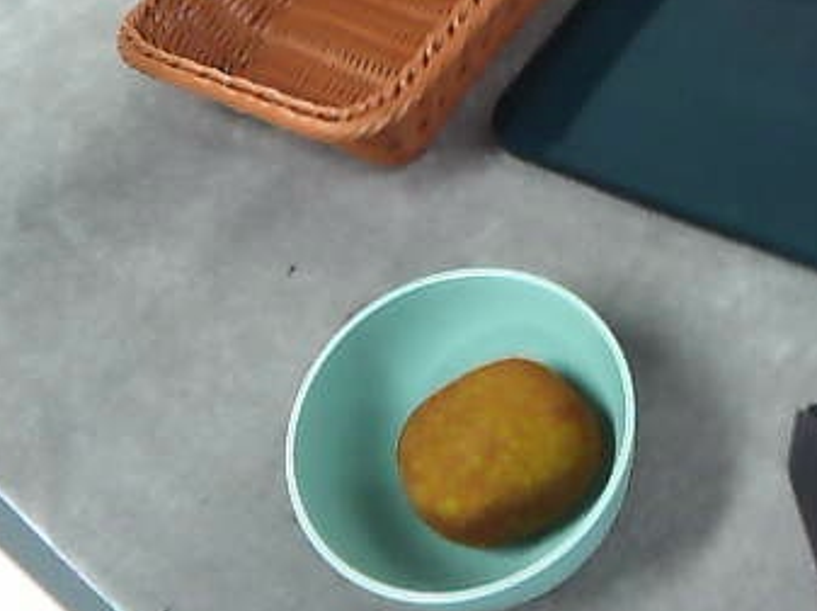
**How far ahead of your fingertips is the bowl @ x=343, y=498, counting only the way the gripper faces?**
21.4 cm

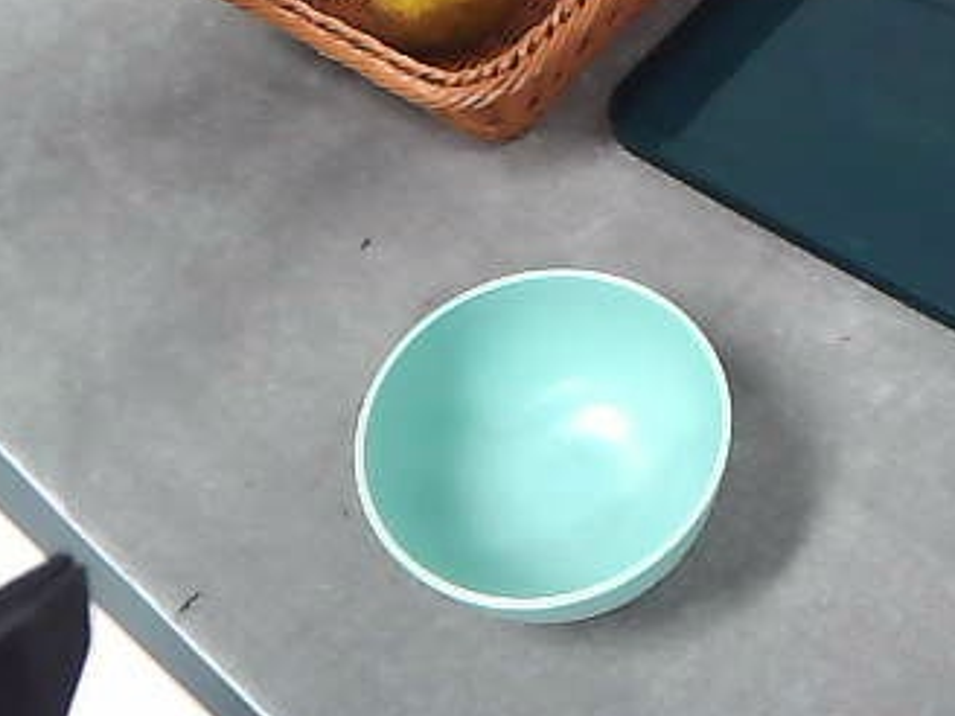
**How far ahead of your fingertips is the teal bowl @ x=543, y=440, counting only the way the gripper faces?**
30.7 cm

